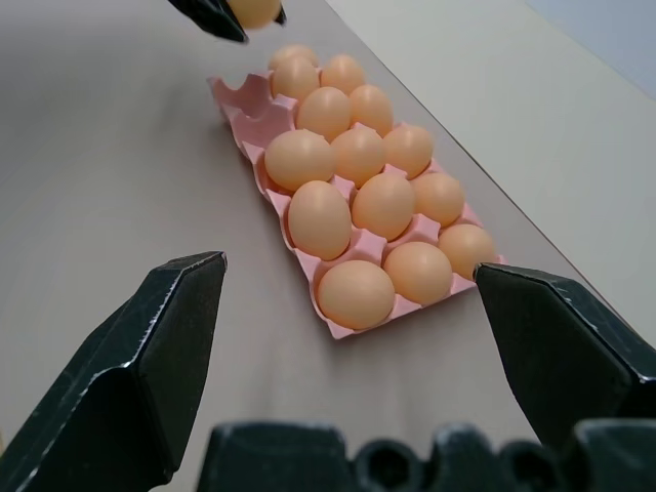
- Which object has the greater depth, the spot at (362, 346) or the spot at (533, 343)?
- The spot at (362, 346).
- Which object has the greater depth, the spot at (292, 188) or the spot at (335, 386)?
- The spot at (292, 188).
- Which object has the greater depth, the spot at (546, 291) or the spot at (415, 174)?
- The spot at (415, 174).
- Give me the depth of the spot at (318, 239). Measure in mm. A rough figure will do.
- 238 mm.
- How far is it from the spot at (318, 239) over to the spot at (362, 346)? Measure in mm. A rough figure will do.
- 69 mm.
